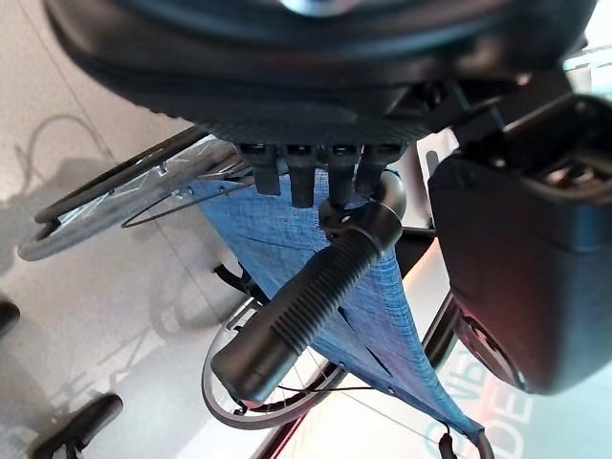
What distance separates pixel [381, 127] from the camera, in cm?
Estimated at 6.6 centimeters.
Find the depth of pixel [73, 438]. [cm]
Estimated at 54.5 centimeters.
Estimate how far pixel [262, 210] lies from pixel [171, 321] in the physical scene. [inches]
Approximately 19.9 inches.
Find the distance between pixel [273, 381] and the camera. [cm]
Pixel [273, 381] sits about 10.2 centimeters away.
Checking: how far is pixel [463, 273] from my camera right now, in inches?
Estimated at 3.0 inches.
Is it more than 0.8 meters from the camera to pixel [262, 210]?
no
